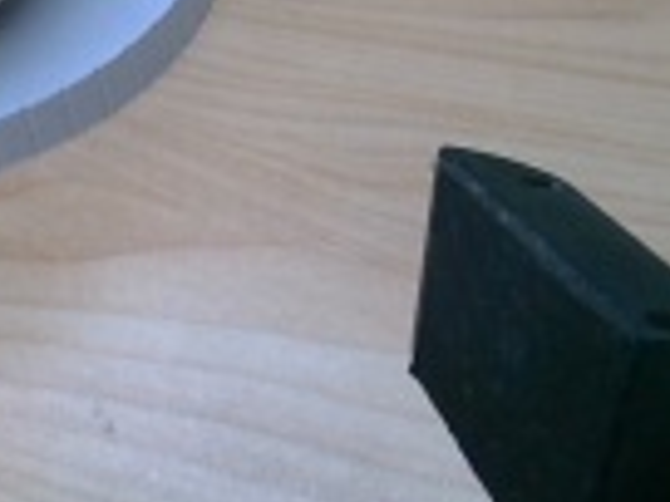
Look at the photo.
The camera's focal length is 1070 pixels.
**The spot at (386, 150) is less than 50 centimeters from camera, true? True or false?**
True.

**Hey, which is nearer the camera, the spot at (91, 484) or the spot at (667, 435)?**
spot at (667, 435)

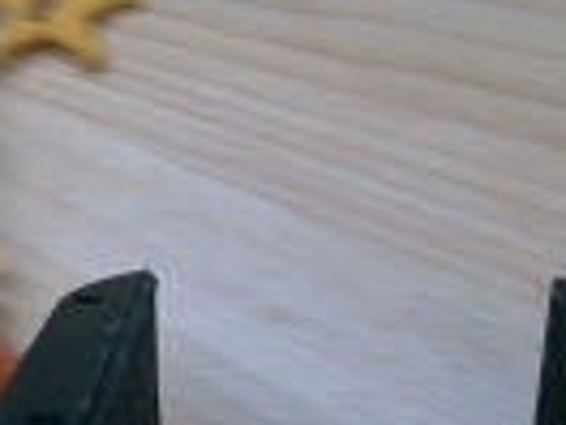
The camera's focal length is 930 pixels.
**The yellow star charm near (49, 10) is less than 8 centimeters from camera, true? True or false?**
False.

**Hey, which is nearer the camera, the spot at (345, 160) or the spot at (122, 345)?**
spot at (122, 345)

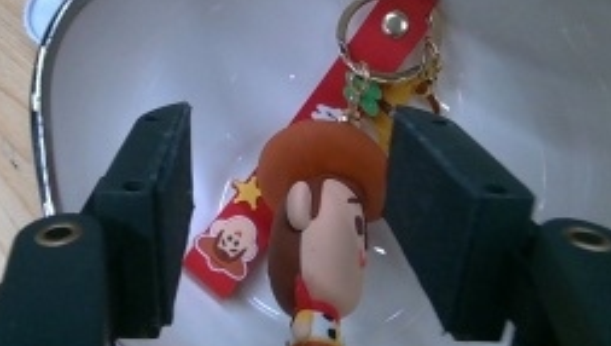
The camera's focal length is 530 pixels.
**The spot at (240, 97) is less than 7 centimeters from camera, true? True or false?**
False.

